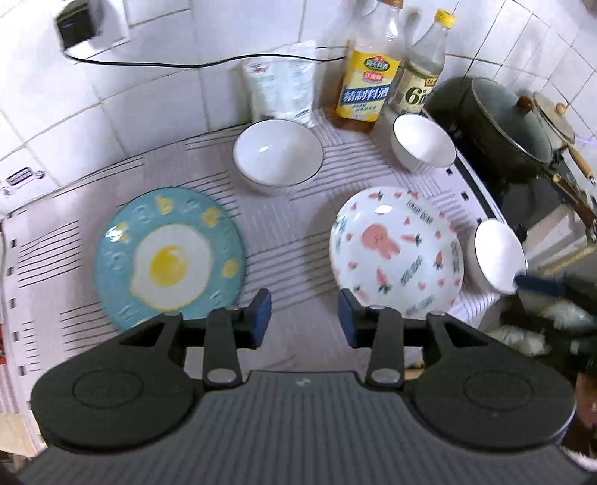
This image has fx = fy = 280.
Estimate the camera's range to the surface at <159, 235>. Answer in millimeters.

335 mm

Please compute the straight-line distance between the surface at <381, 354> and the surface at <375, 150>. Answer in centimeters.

43.4 cm

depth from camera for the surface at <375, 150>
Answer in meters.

0.449 m

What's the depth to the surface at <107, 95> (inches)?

11.0 in

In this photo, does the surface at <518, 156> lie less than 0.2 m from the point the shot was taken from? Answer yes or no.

no

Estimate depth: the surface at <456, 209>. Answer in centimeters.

41.7 cm

